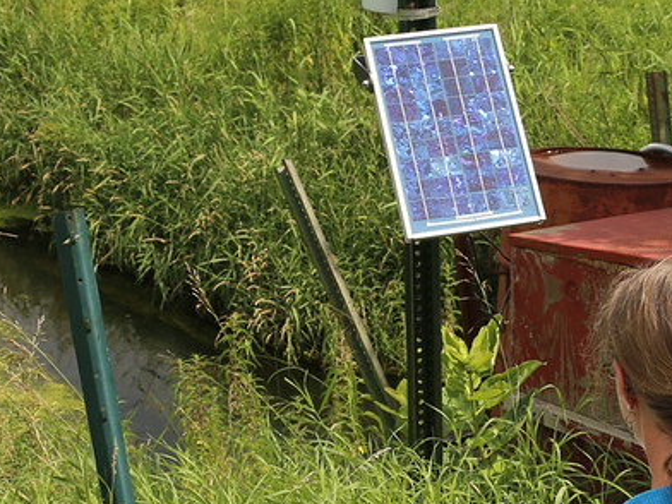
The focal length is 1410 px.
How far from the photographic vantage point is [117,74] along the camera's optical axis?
1042cm

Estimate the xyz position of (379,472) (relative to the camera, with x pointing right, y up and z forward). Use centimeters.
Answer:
(11, -56, 357)

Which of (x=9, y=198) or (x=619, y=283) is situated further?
(x=9, y=198)

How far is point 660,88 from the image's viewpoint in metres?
6.14

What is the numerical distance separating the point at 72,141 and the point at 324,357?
3220 millimetres

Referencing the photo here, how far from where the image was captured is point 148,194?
914 centimetres

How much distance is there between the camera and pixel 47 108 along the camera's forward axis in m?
10.3

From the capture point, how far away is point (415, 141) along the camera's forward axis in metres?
3.67

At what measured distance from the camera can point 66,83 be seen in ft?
34.7

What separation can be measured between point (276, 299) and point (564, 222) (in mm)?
3270

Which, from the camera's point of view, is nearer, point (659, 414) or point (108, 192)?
point (659, 414)

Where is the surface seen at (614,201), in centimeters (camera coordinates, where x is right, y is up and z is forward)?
(93, 17, 470)

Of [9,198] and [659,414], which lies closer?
[659,414]

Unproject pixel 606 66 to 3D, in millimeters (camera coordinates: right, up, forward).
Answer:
(1733, 1180, 9079)

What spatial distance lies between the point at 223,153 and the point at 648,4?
3213 millimetres

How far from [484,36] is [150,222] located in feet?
18.1

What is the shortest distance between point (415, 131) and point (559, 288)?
0.60 m

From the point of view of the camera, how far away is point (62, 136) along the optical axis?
1000 centimetres

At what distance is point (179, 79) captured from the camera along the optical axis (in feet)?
32.8

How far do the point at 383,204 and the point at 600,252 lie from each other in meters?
4.63

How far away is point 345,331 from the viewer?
5461mm
